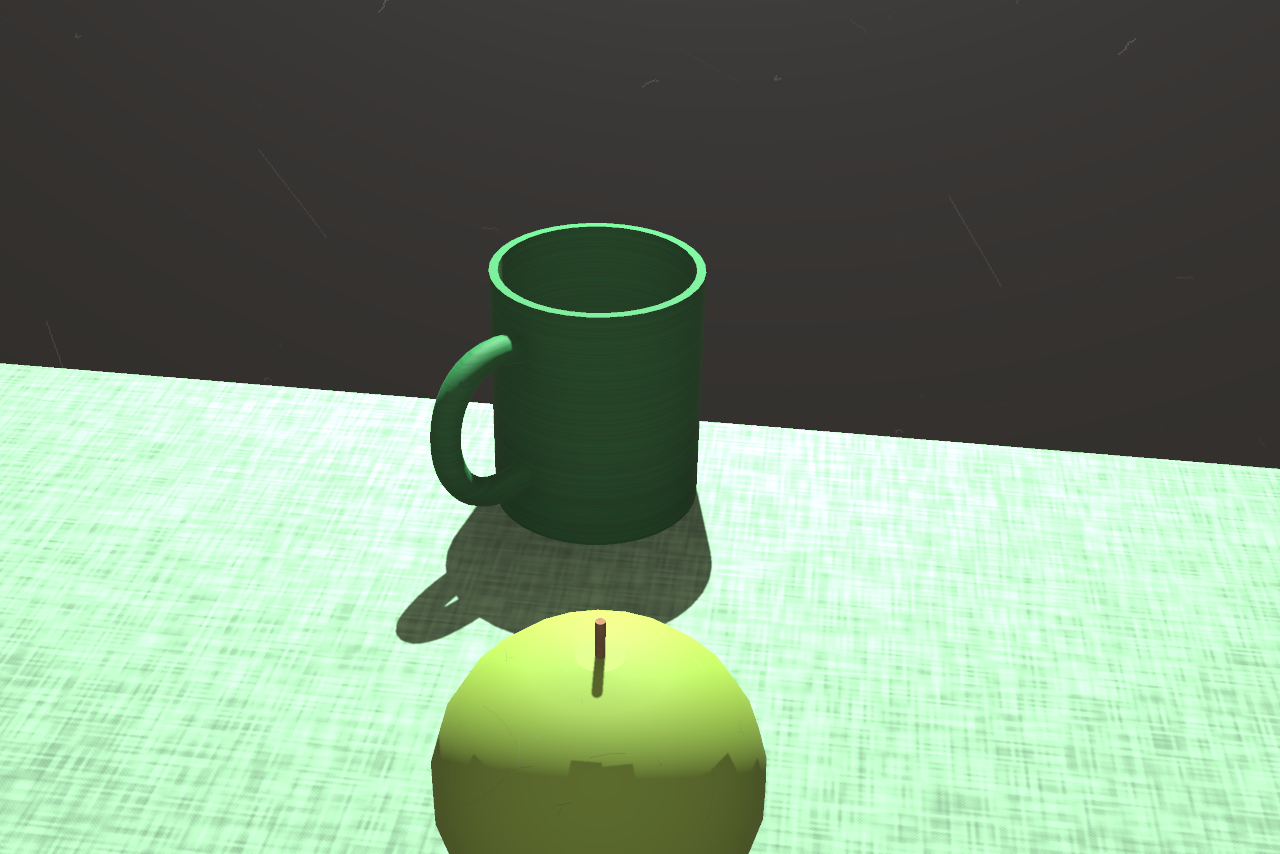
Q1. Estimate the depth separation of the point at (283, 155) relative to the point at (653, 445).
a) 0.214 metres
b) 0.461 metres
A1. a

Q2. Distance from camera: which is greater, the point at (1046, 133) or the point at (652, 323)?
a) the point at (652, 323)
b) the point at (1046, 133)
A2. b

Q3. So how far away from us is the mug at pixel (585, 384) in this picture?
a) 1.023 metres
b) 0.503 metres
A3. b

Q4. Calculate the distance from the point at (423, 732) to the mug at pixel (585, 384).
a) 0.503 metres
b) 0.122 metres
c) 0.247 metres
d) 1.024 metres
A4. b

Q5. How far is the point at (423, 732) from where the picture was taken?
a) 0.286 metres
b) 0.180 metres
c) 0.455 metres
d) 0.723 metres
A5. c

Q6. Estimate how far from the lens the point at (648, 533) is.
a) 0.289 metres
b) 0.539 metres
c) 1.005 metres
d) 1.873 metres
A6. b

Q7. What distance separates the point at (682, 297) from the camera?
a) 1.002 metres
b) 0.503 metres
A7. b

